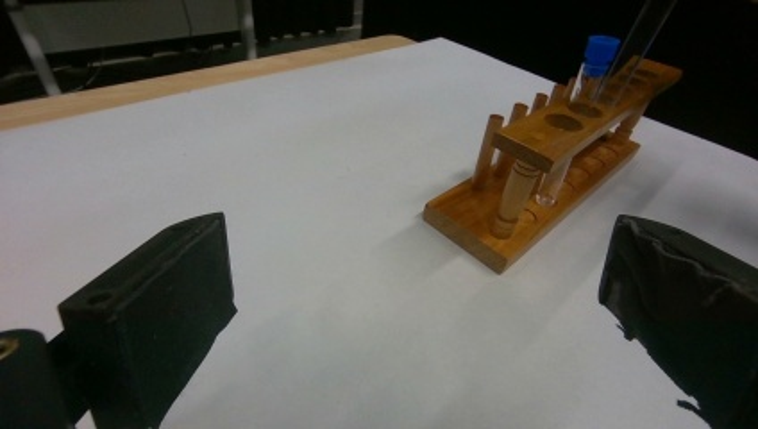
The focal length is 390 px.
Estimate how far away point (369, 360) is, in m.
0.192
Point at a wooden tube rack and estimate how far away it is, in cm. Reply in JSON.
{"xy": [488, 215], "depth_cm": 26.3}
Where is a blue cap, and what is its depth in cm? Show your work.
Pixel: (601, 49)
Edges: (585, 51), (612, 59)
Size in the image = sqrt((612 - 585)^2 + (59 - 51)^2) = 28 px
Physical size ≈ 1.6 cm
Distance from the camera = focal length * physical size / size in the image = 390 * 1.6 / 28 = 22.3 cm
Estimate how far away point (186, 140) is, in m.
0.322
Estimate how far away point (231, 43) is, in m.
2.104
